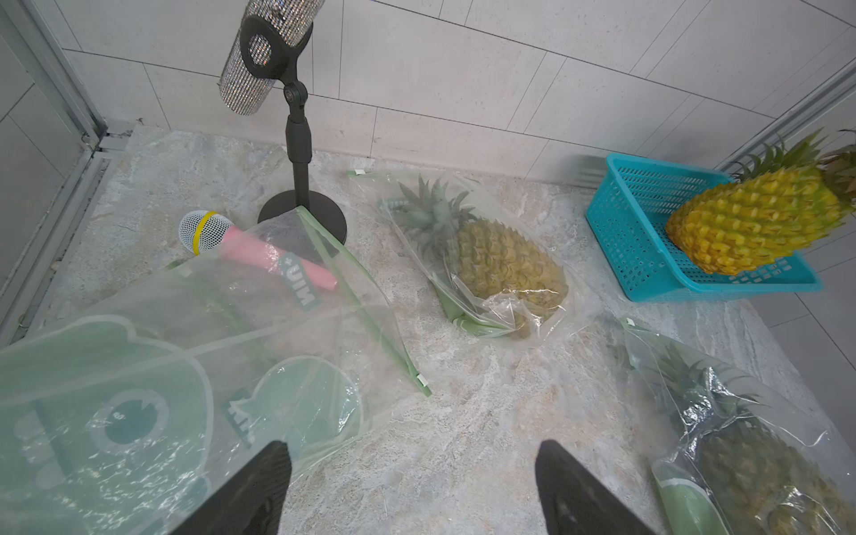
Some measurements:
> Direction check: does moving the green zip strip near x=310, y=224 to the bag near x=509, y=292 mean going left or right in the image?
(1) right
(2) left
(1) right
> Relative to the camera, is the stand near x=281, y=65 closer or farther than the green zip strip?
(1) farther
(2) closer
(2) closer
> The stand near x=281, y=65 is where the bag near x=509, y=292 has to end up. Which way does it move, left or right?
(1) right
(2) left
(2) left
